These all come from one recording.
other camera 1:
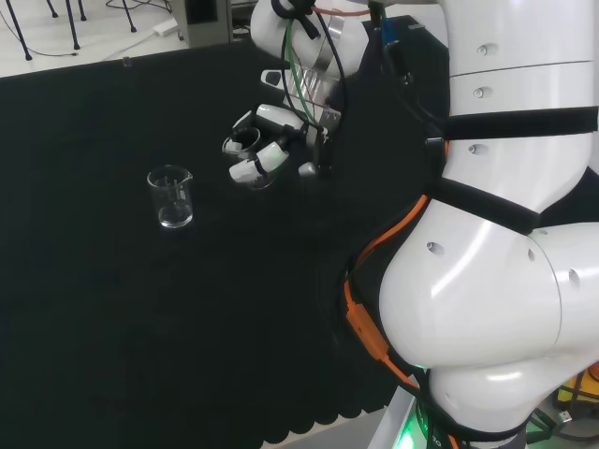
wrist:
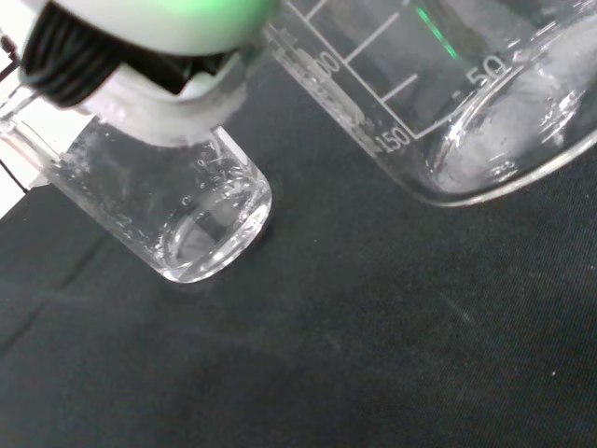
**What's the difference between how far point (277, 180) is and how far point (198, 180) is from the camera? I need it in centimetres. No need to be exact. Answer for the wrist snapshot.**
4 cm.

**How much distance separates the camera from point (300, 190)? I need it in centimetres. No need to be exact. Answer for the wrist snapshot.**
25 cm.

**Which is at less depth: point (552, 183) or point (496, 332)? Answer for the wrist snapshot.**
Point (496, 332).

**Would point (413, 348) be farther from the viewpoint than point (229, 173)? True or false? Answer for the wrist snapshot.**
False.

